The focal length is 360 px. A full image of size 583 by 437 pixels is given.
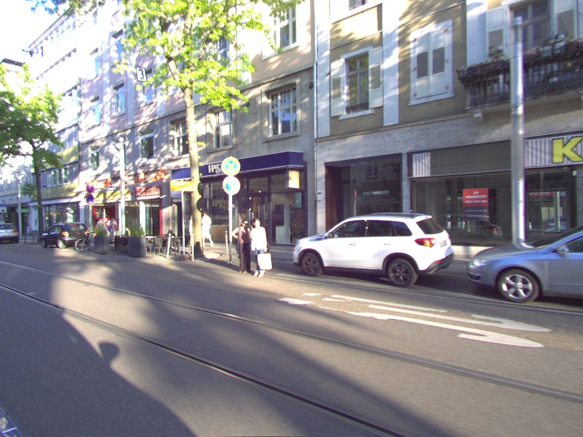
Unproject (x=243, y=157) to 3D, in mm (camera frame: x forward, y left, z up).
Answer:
(17900, 2383, 2967)

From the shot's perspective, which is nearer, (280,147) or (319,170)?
(319,170)

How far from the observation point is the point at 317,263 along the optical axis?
32.1 feet

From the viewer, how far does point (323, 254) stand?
31.6 ft

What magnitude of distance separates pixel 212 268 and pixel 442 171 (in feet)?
26.4

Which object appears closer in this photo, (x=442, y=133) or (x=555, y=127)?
(x=555, y=127)

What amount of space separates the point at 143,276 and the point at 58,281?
2058 mm

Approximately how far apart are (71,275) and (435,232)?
969cm

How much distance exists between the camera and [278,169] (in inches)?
615

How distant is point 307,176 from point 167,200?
29.9 feet

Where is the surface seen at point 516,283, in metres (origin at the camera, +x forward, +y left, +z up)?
(6.85, -4.06, -1.14)

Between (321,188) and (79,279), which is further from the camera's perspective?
(321,188)

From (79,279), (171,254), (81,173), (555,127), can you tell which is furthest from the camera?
(81,173)

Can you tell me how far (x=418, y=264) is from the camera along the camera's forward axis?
822 cm

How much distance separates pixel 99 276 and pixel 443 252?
28.6 ft

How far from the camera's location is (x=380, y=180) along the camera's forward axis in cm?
1929

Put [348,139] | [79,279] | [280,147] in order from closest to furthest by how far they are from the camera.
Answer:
[79,279], [348,139], [280,147]

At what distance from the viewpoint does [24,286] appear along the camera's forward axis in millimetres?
8308

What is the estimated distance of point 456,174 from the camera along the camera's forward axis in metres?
11.9

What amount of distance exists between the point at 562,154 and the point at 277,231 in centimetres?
1357

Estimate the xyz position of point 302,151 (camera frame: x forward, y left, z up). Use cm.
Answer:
(1576, -46, 283)

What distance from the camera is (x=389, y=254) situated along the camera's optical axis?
8.52 m

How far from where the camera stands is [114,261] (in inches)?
545
